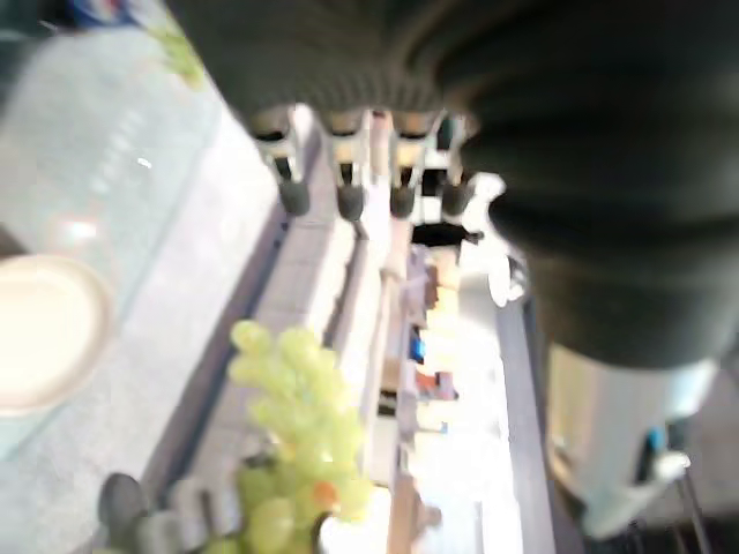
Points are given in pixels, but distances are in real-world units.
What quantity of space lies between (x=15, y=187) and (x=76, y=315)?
0.177m

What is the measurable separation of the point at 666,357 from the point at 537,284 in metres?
0.034

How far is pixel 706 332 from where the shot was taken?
7.7 cm

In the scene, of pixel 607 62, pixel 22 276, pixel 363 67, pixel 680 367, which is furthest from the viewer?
pixel 22 276

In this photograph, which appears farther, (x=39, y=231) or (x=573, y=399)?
(x=39, y=231)

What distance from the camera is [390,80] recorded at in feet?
0.209

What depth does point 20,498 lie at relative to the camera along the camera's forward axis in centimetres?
82.0

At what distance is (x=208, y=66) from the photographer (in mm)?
61

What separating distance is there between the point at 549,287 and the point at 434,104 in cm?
5.1

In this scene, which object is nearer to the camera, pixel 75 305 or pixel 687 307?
pixel 687 307

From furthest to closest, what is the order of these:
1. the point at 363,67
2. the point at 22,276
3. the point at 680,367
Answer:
the point at 22,276, the point at 680,367, the point at 363,67

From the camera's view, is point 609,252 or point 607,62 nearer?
point 607,62

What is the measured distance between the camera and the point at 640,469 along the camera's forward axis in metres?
0.136

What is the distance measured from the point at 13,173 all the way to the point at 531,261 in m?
0.609

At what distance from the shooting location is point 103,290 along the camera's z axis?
53.1 centimetres

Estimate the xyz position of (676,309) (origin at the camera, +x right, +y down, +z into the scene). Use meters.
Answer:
(0.063, 0.002, 0.075)

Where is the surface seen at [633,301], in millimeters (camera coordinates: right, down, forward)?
(56, 0, 77)

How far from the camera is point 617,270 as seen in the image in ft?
0.233

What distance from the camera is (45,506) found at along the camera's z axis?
888 millimetres

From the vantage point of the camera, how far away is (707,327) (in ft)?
0.251

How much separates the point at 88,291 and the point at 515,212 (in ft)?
2.059

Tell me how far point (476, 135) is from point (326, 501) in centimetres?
20.9

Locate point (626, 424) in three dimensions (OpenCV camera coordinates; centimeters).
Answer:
(7.9, 3.9, 11.3)
